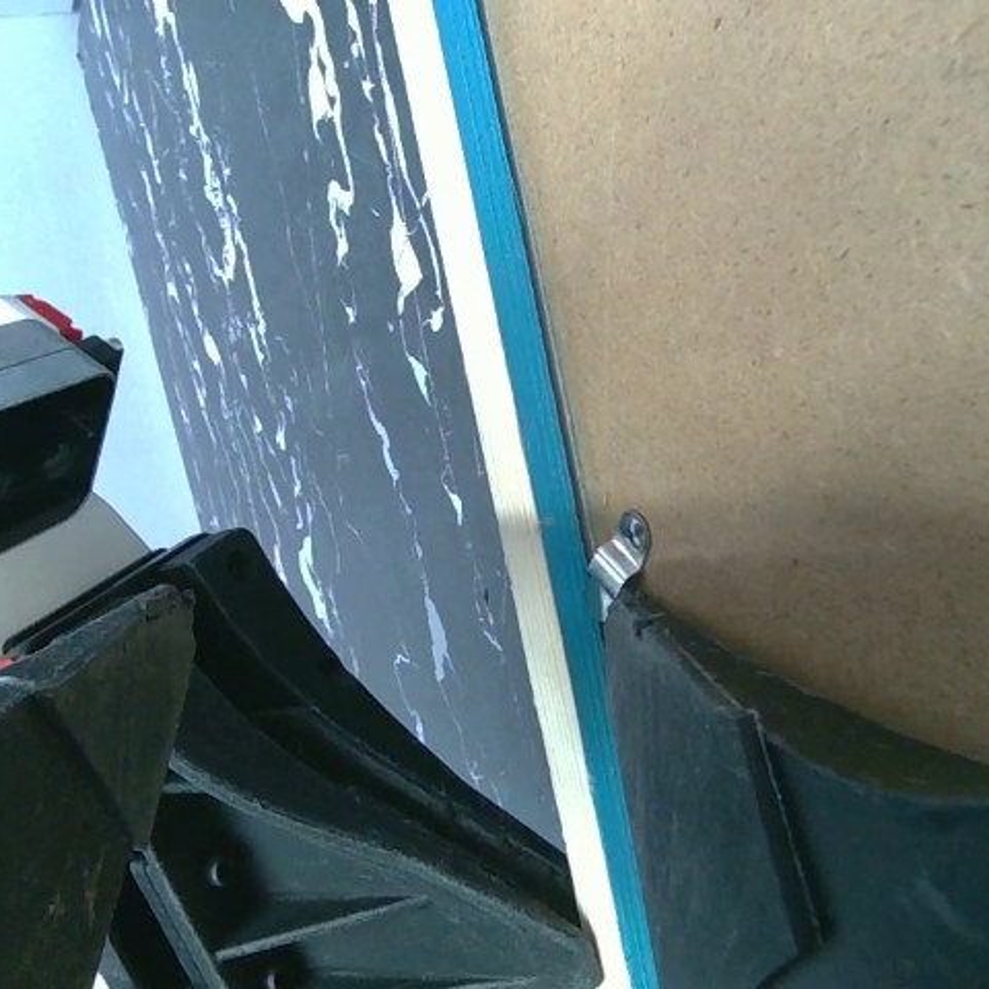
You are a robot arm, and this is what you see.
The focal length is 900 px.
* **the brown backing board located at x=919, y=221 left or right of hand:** Right
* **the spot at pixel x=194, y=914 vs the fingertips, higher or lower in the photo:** Lower
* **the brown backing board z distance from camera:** 9 centimetres
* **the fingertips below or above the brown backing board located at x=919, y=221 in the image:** Below
